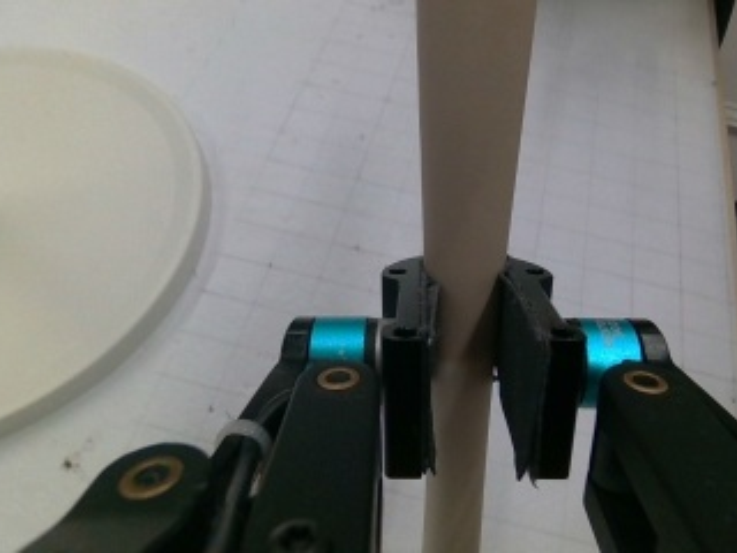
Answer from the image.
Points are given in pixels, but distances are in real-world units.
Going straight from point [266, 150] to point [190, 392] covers 12.8 cm.
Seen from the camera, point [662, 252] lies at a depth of 23.6 cm.
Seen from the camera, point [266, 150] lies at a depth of 26.6 cm.
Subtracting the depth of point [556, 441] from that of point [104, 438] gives 12.3 cm.
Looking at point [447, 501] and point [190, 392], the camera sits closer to point [447, 501].
